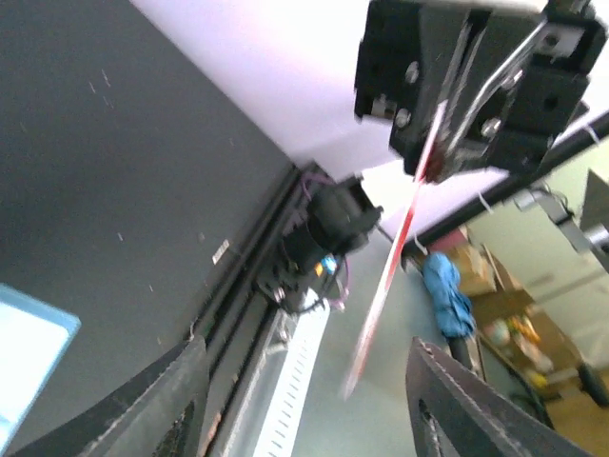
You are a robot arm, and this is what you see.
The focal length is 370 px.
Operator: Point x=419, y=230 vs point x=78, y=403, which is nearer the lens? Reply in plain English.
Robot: Point x=78, y=403 is in front.
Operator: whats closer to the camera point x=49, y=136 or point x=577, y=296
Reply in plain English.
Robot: Pretty sure it's point x=49, y=136.
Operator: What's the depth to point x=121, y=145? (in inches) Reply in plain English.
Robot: 17.3 in from the camera.
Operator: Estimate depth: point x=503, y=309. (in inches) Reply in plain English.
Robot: Somewhere near 123.0 in.
